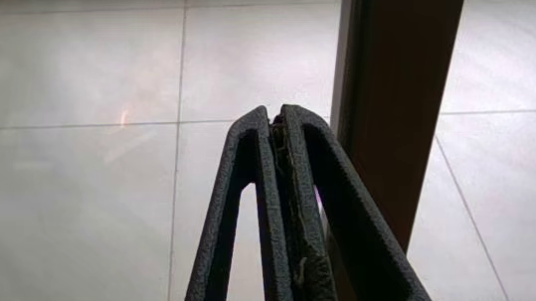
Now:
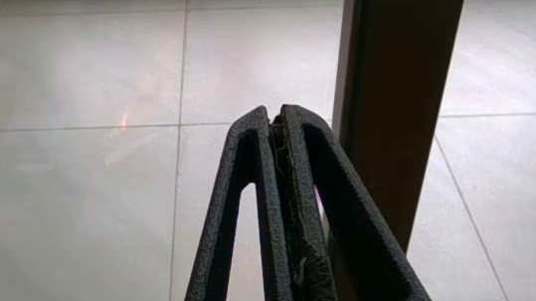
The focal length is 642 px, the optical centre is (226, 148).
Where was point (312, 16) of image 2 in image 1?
[311, 13]
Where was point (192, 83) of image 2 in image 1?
[191, 81]
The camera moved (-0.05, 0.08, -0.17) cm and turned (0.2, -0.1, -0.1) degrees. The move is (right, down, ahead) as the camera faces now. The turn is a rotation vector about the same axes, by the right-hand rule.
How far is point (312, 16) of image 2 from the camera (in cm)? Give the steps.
In image 1: (311, 13)
Lens distortion: small
Corrected for the turn = (311, 13) rotated by (-0.2, 0.1, 0.1) degrees = (312, 15)
Shift in y = 15 - 16 = -1 px, too small to triangulate
Estimated depth ≈ 174.7 cm
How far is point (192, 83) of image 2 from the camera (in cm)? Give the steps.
In image 1: (191, 81)
Lens distortion: small
Corrected for the turn = (191, 81) rotated by (-0.2, 0.1, 0.1) degrees = (192, 83)
Shift in x = 192 - 192 = 0 px, too small to triangulate
Estimated depth ≈ 157.0 cm
